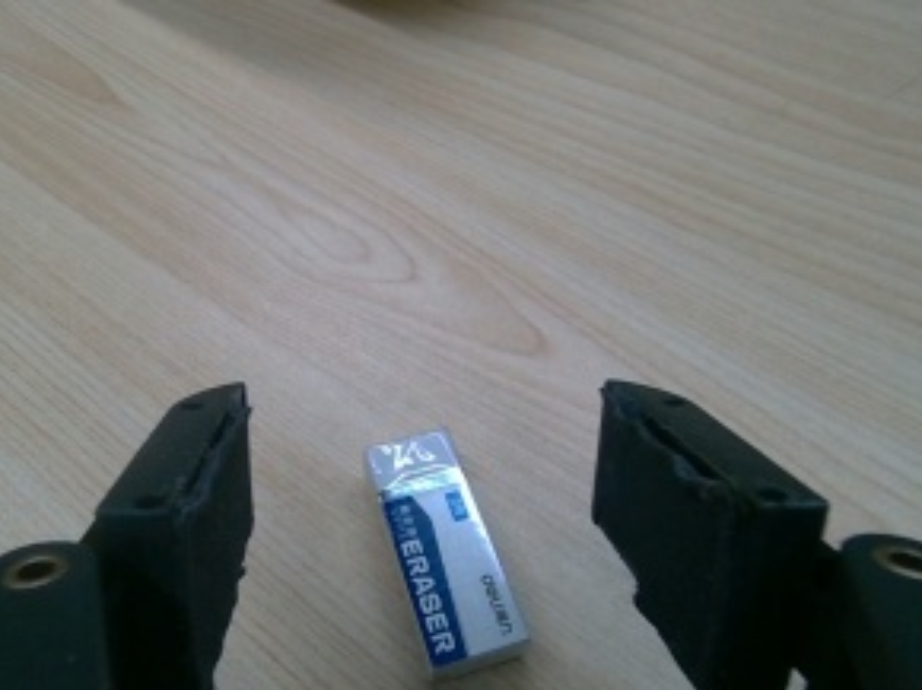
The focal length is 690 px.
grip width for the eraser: 0.017 m
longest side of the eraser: 0.043 m
